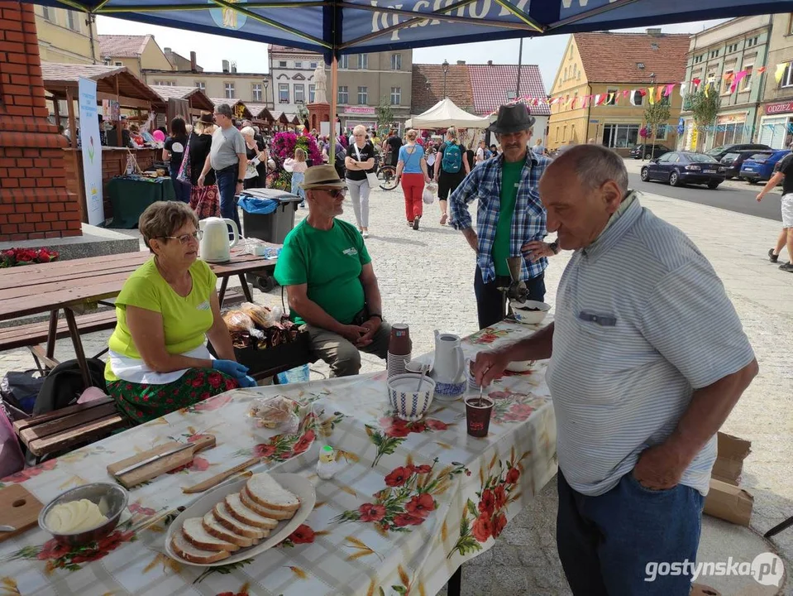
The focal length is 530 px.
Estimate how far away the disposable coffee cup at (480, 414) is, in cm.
166.2
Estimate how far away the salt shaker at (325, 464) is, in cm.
150.7
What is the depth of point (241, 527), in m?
1.210
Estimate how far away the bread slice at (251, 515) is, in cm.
124.1
